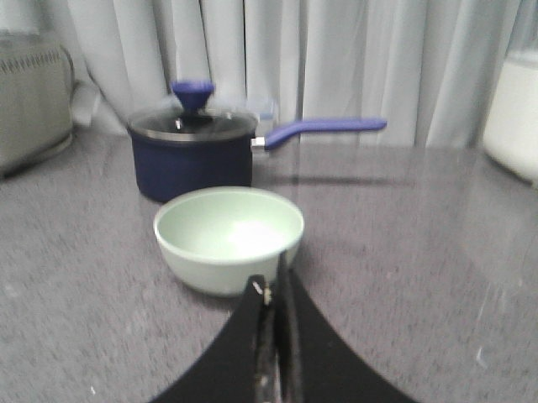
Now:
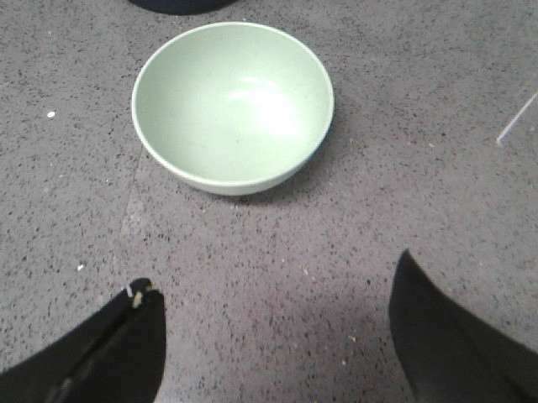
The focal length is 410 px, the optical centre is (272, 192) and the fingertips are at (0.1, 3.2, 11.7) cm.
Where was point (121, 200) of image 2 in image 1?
[129, 311]
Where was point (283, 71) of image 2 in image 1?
[266, 220]
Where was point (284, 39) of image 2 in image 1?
[266, 199]
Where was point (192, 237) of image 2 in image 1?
[188, 336]
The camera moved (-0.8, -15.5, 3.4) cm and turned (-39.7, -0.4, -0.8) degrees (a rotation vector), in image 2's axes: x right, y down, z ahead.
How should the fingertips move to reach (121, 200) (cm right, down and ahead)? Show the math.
Same point in image 1: (129, 311)
Lens distortion: small
Corrected for the turn = (129, 311) rotated by (39.7, 0.4, 0.8) degrees = (126, 11)
Disparity in y = 11 - 200 = -189 px
Pixels from centre = 11 - 192 = -181 px
Depth = (focal length * move down - pixels from centre * move ahead) / disparity = (410 * (-15.5) - (-181) * 3.4) / (-189) = (-6355 - (-615.4)) / (-189) = -5739.6 / (-189) = 30.4 cm
Right of the camera = (x - centre x) * depth / focal length = (121 - 272) * 30.4 / 410 = -11.2 cm
Down from the camera = (y - centre y) * depth / focal length = (200 - 192) * 30.4 / 410 = 0.6 cm
Offset = (right, down, depth) - fingertips = (-11.2, 0.6, 30.4) - (0.1, 3.2, 11.7) = (-11.3, -2.6, 18.7) cm
If I closed now, would that point be between the fingertips? no
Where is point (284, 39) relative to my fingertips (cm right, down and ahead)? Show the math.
Same point in image 1: (266, 199)
Lens distortion: small
Corrected for the turn = (266, 199) rotated by (39.7, 0.4, 0.8) degrees = (270, -137)
Disparity in y = -137 - 39 = -176 px
Pixels from centre = -137 - 192 = -329 px
Depth = (focal length * move down - pixels from centre * move ahead) / disparity = (410 * (-15.5) - (-329) * 3.4) / (-176) = (-6355 - (-1118.6)) / (-176) = -5236.4 / (-176) = 29.8 cm
Right of the camera = (x - centre x) * depth / focal length = (284 - 272) * 29.8 / 410 = 0.9 cm
Down from the camera = (y - centre y) * depth / focal length = (39 - 192) * 29.8 / 410 = -11.1 cm
Offset = (right, down, depth) - fingertips = (0.9, -11.1, 29.8) - (0.1, 3.2, 11.7) = (0.8, -14.3, 18.1) cm
If I closed now, would that point be between the fingertips? no
